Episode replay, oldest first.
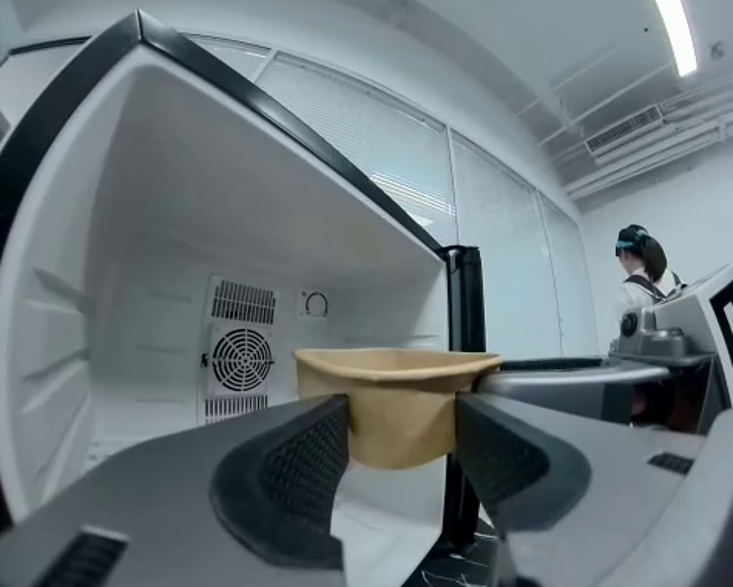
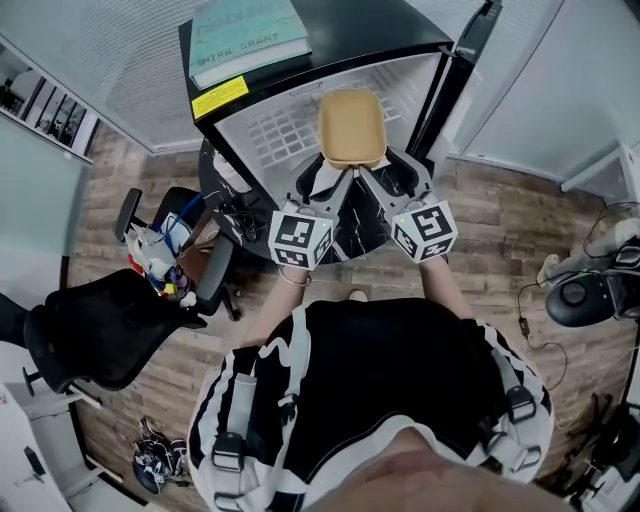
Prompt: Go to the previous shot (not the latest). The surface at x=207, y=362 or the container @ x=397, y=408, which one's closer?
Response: That would be the container @ x=397, y=408.

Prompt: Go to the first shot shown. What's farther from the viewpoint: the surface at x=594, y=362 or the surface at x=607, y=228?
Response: That's the surface at x=607, y=228.

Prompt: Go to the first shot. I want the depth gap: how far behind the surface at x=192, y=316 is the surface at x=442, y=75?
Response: 110.4 centimeters, approximately.

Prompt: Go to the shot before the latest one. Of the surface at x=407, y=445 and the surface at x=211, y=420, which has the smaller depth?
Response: Should be the surface at x=407, y=445.

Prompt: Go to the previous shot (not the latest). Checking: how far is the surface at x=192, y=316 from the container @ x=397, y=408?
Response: Around 27.4 centimeters, point to point.

